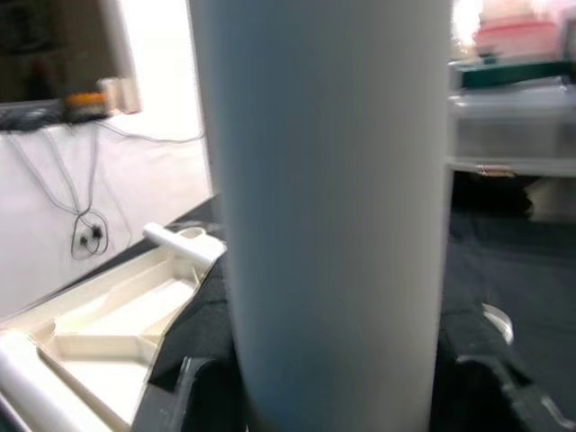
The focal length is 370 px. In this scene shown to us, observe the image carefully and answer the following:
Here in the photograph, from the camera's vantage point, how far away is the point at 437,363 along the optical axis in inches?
2.39

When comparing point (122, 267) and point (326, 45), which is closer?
point (326, 45)

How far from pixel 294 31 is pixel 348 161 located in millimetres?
19

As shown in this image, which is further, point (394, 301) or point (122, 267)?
point (122, 267)

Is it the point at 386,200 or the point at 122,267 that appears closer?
the point at 386,200

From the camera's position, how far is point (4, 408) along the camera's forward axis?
1.134 feet

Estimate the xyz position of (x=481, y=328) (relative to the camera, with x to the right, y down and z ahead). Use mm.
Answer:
(33, 21, 63)

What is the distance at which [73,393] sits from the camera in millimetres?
358

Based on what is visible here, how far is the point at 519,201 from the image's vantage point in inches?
29.46

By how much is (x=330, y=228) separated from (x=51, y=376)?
437 millimetres

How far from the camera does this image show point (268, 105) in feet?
0.172

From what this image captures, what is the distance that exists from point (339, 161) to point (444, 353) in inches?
1.43

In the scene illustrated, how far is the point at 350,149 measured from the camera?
0.053 m

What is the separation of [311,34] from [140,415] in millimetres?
59

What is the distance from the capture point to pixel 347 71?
0.050 m

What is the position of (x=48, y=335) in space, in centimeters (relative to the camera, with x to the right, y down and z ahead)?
(-30.7, 15.9, 45.7)

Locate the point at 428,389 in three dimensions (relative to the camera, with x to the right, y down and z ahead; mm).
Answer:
(23, 30, 61)

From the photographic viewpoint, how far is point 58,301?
19.38 inches

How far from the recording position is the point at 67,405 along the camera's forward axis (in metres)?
0.335
